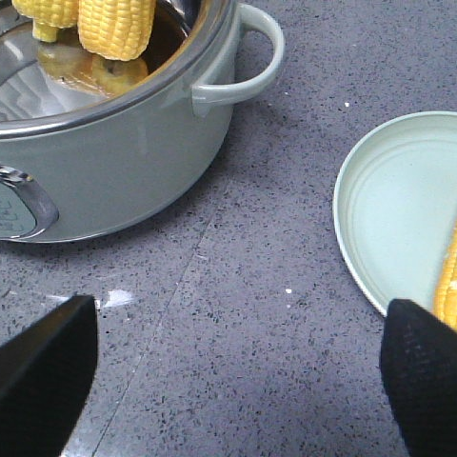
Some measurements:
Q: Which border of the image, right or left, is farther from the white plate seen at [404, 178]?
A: left
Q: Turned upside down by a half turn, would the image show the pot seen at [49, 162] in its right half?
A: yes
